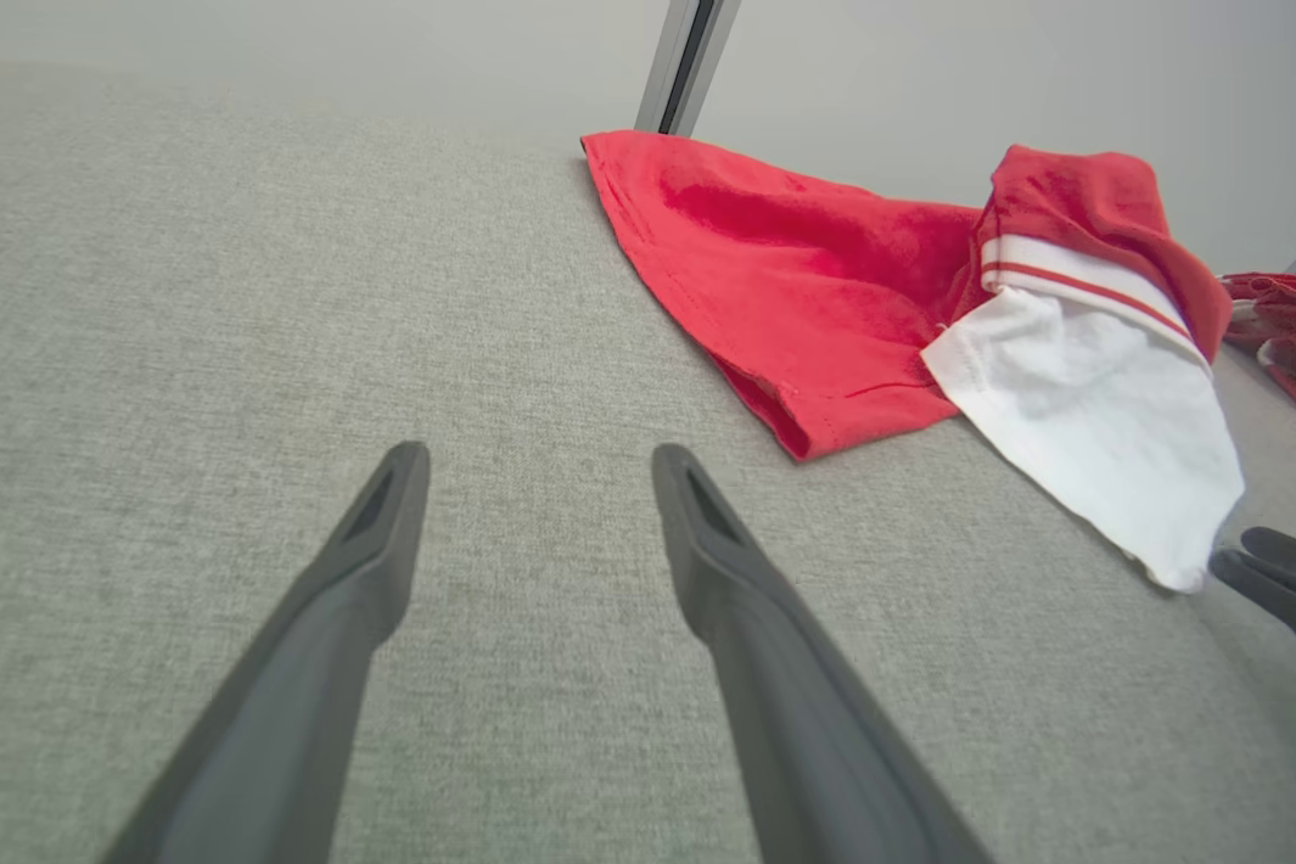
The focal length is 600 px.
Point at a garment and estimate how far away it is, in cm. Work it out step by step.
Location: (813, 275)
Opposite edges: (593, 178), (1215, 395)
Size in the image = sqrt((1215 - 593)^2 + (395 - 178)^2) = 659 px
Physical size ≈ 28.8 cm
Depth = focal length * physical size / size in the image = 600 * 28.8 / 659 = 26.2 cm
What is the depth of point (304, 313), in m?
0.199
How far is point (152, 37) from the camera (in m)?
0.598
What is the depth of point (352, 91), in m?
0.644
